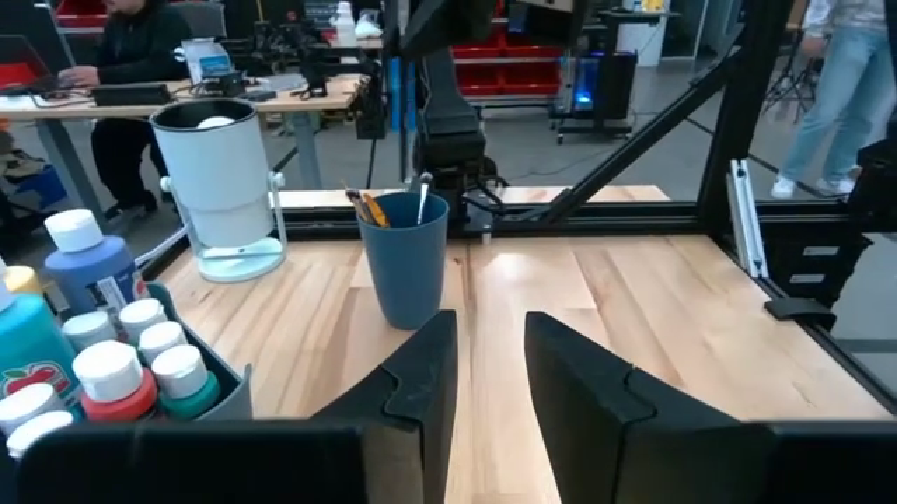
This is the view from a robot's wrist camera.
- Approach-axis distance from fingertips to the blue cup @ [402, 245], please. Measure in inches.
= 11.0
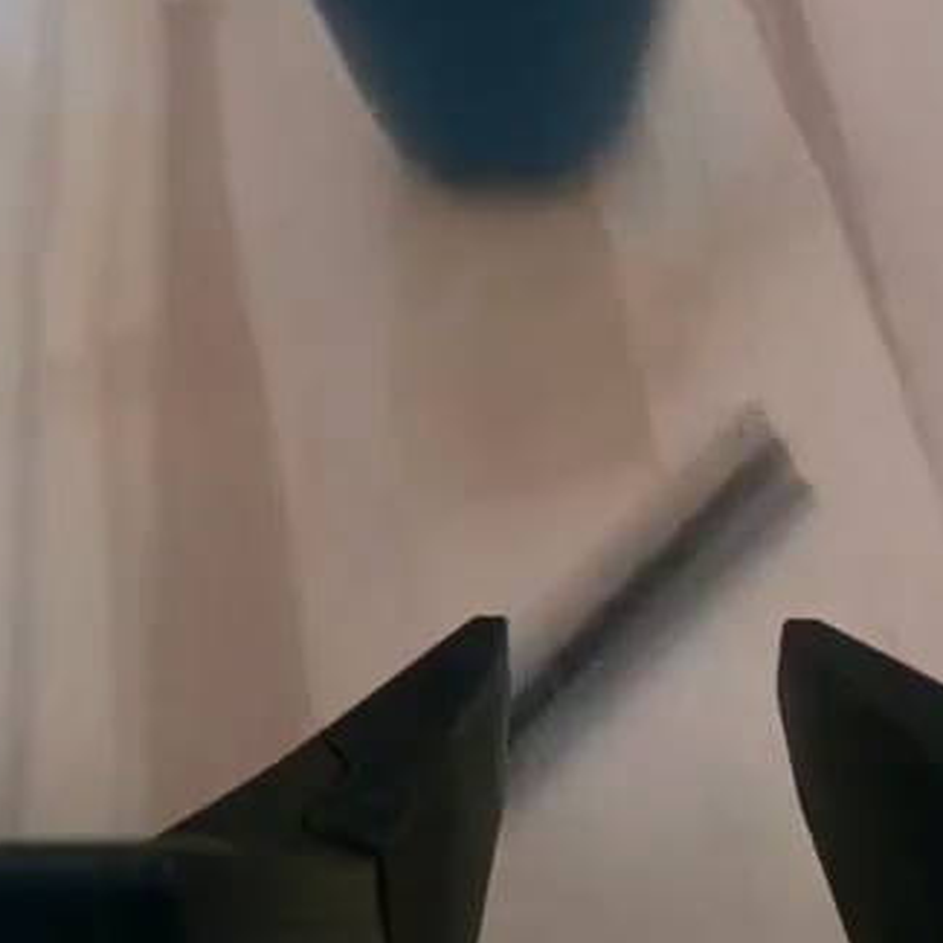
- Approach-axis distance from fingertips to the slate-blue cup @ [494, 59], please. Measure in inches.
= 3.3
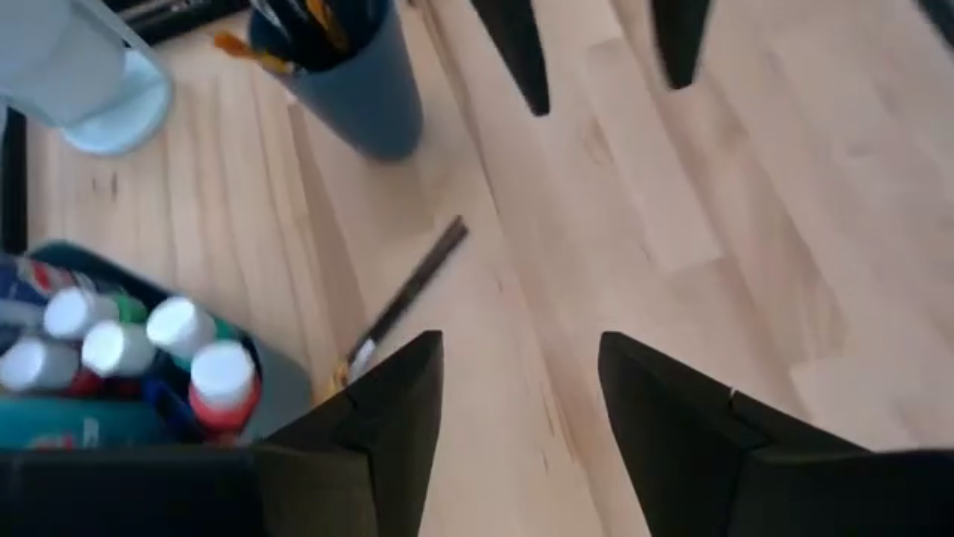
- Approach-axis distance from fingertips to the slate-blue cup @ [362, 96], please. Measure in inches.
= 8.2
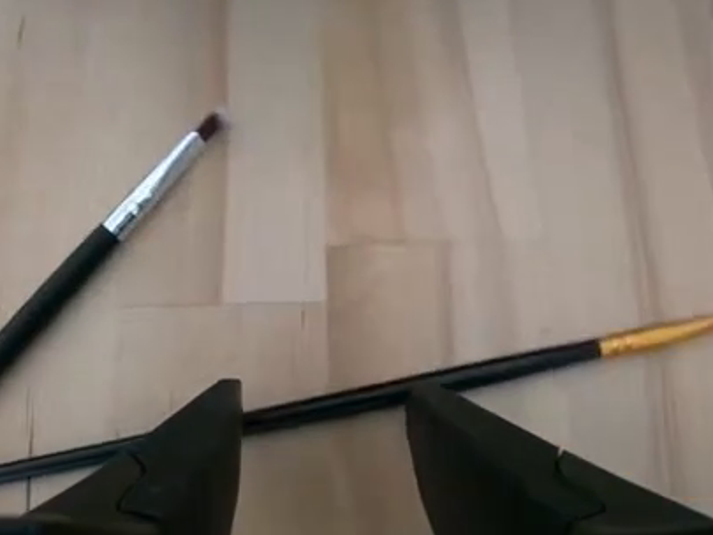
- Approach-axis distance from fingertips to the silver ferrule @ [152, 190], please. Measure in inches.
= 1.5
